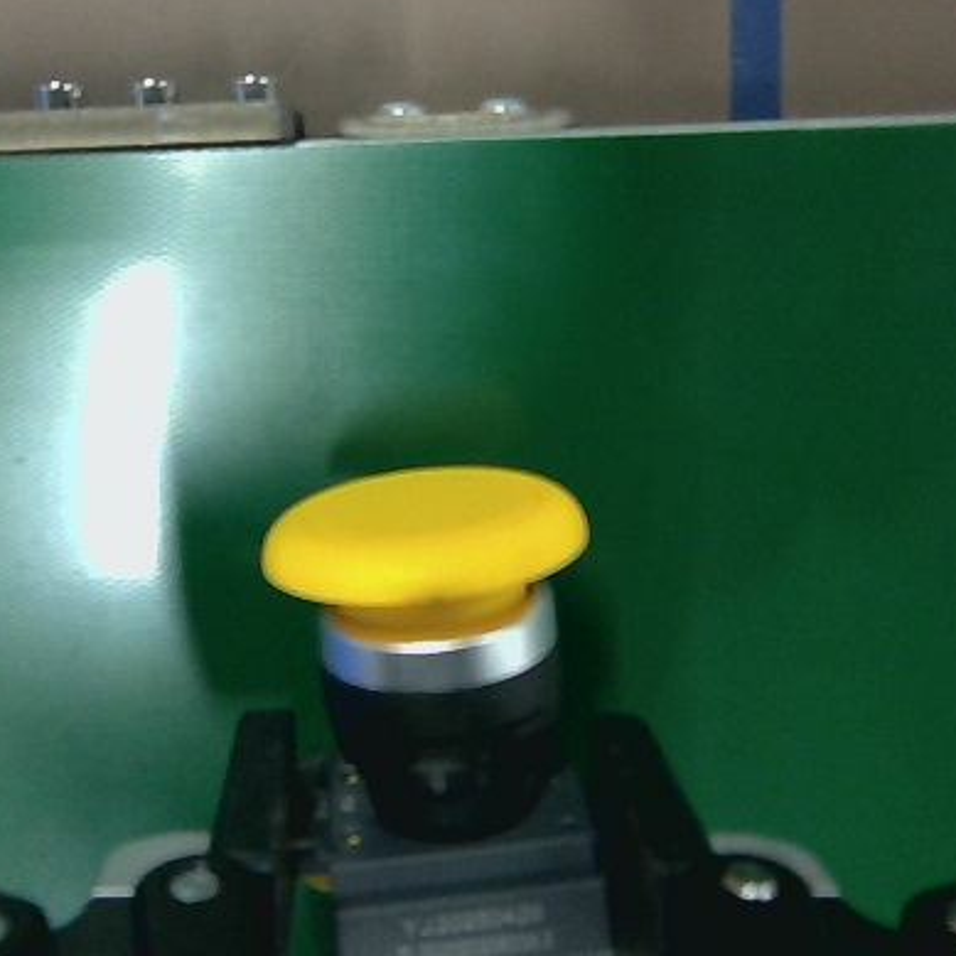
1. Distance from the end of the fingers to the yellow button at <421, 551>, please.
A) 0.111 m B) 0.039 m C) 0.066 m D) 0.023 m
B
